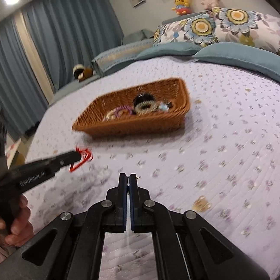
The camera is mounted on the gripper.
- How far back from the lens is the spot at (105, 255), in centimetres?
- 11 centimetres
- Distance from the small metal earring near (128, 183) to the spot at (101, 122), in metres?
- 0.19 metres
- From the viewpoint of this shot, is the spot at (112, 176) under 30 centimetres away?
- yes
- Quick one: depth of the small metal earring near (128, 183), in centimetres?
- 11 centimetres
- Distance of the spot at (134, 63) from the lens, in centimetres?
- 107 centimetres
